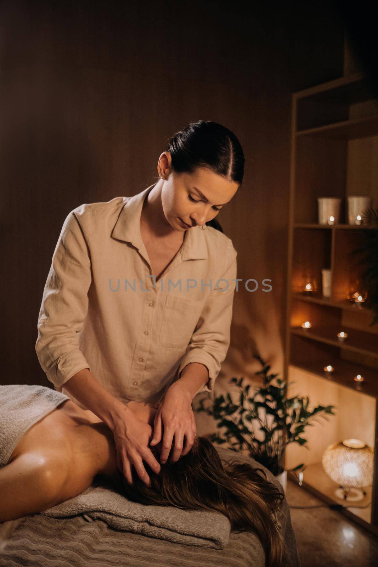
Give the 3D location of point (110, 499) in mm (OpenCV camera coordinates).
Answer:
(-203, 560, 1292)

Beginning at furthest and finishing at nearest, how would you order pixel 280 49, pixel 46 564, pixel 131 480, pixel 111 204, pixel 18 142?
pixel 280 49 > pixel 18 142 > pixel 111 204 > pixel 131 480 > pixel 46 564

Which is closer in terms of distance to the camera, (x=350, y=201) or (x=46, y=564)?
(x=46, y=564)

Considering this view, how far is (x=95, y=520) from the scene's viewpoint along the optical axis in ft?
4.14

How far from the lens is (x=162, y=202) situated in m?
1.50

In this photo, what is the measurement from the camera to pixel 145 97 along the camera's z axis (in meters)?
2.67

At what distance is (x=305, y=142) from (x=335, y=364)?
137 cm

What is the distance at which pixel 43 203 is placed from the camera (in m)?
2.53

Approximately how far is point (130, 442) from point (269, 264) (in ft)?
6.64

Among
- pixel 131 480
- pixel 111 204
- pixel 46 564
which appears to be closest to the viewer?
pixel 46 564

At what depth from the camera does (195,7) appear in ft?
8.98

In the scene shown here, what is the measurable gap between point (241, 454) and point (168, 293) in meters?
0.61

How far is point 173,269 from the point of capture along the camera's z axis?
5.43 feet

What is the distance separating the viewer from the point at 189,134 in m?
1.42

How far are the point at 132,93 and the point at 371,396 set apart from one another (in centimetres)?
201

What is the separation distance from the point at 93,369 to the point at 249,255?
1.62m

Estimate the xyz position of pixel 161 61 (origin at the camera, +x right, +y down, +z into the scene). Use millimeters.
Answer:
(-151, -1196, 2689)

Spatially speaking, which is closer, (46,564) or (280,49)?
(46,564)

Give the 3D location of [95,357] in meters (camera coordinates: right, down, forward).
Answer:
(-0.32, 0.25, 1.68)

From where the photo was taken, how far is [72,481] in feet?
4.31

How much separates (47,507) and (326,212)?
7.30 feet

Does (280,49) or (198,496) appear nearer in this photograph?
(198,496)

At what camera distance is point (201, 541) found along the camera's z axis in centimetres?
117
